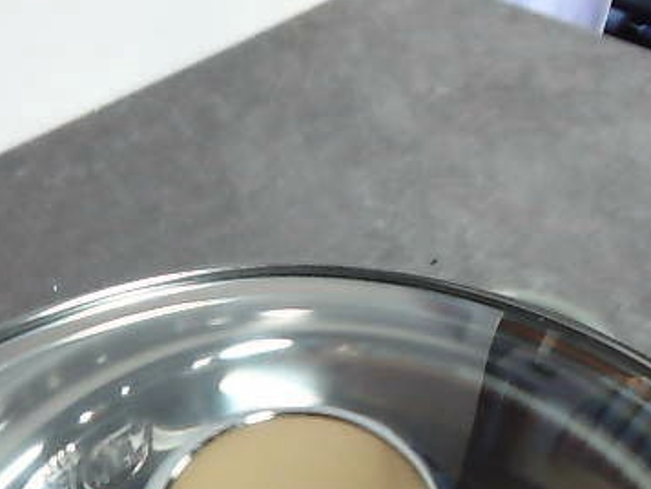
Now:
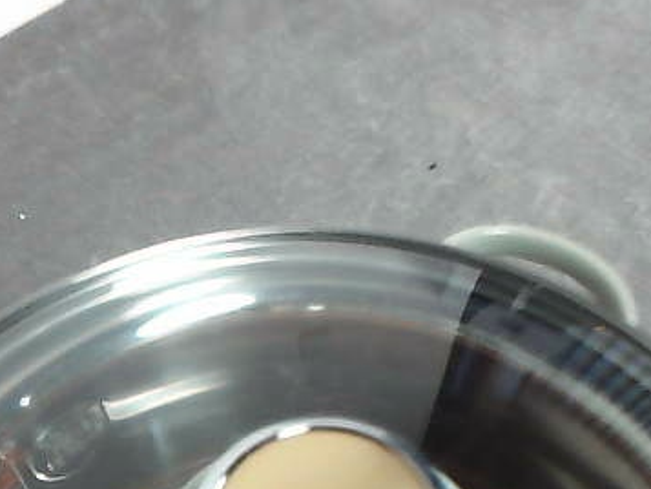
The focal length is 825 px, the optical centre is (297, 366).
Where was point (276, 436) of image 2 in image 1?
moved
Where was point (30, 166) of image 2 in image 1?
[64, 246]
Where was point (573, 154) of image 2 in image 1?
[561, 257]
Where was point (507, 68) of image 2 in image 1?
[500, 183]
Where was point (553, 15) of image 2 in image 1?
[540, 141]
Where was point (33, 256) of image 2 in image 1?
hidden
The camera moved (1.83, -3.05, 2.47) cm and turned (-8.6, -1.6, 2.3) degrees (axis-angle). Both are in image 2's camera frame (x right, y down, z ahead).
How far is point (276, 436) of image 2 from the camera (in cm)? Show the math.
Match in image 1: it moved, so can't triangulate
Depth ~ 15.0 cm
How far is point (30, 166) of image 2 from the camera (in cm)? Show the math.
Match in image 1: (64, 246)
Lens distortion: small
With the camera's turn undone = (64, 246) rotated by (8.6, 1.6, -2.3) degrees = (74, 127)
Parallax in x = 74 - 30 = 44 px
Pixels from centre = 74 - 297 = -223 px
Depth = (focal length * move right - pixels from centre * move ahead) / parallax = (825 * 1.83 - (-223) * 2.47) / 44 = (1509.75 - (-550.81)) / 44 = 2060.56 / 44 = 46.8 cm
